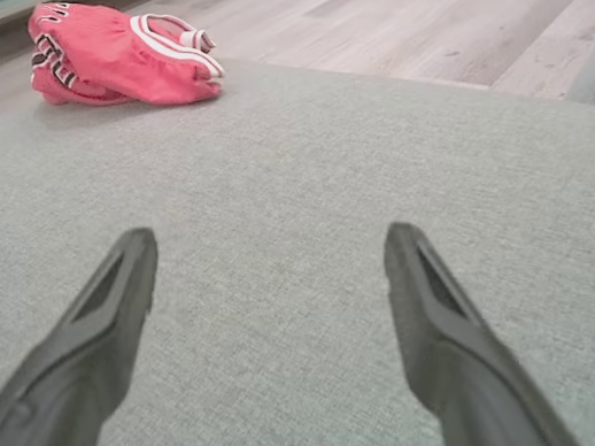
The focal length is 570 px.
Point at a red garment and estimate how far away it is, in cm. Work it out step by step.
Pixel: (116, 56)
Edge pixels: (35, 51), (214, 61)
Apparent size = sqrt((214 - 35)**2 + (61 - 51)**2) = 179 px
Physical size ~ 15.5 cm
Depth = focal length * physical size / apparent size = 570 * 15.5 / 179 = 49.4 cm
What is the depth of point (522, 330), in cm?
20.5
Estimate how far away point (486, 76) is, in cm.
125.7
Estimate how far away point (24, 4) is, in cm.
190.0
